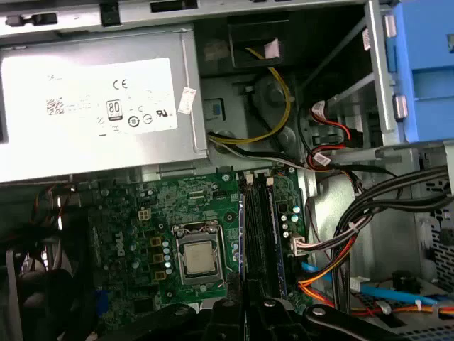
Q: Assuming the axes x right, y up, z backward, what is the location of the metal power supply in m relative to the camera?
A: [-0.083, 0.049, -0.188]
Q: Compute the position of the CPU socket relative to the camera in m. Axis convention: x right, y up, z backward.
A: [-0.030, -0.072, -0.307]
